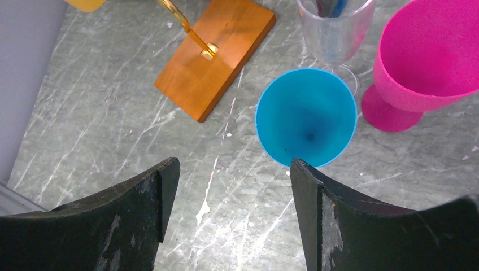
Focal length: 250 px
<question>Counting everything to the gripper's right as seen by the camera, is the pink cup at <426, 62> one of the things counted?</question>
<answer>yes</answer>
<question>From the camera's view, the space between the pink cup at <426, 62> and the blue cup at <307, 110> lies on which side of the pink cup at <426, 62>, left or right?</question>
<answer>left</answer>
